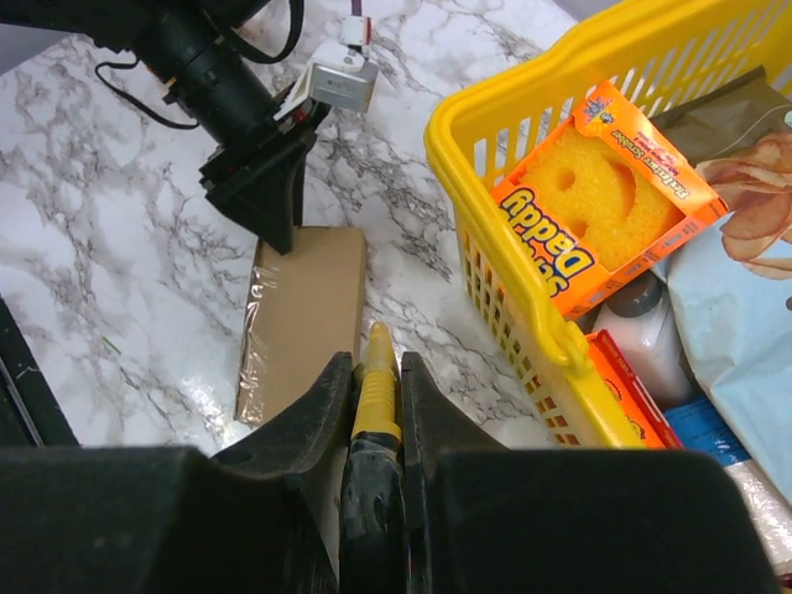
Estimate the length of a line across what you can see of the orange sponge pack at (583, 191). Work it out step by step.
Actual span ≈ 10.5 cm
Opposite edges: (541, 144), (650, 266)
Apparent span = √((650 − 541)² + (266 − 144)²) = 164 px
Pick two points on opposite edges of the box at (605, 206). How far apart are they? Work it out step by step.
Actual span ≈ 10.6 cm
Opposite edges: (552, 133), (649, 266)
Apparent span = √((649 − 552)² + (266 − 133)²) = 165 px
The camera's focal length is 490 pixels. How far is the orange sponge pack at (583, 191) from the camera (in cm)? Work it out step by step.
Depth = focal length × actual span / apparent span = 490 × 10.5 / 164 = 31.4 cm
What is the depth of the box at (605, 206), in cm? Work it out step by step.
Depth = focal length × actual span / apparent span = 490 × 10.6 / 165 = 31.5 cm
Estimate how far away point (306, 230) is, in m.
0.45
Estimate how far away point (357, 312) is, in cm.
43.1
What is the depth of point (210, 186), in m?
0.38
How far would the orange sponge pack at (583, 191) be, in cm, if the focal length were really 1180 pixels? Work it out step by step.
Depth = focal length × actual span / apparent span = 1180 × 10.5 / 164 = 75.5 cm
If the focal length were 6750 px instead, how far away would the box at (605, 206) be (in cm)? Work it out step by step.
Depth = focal length × actual span / apparent span = 6750 × 10.6 / 165 = 433.6 cm
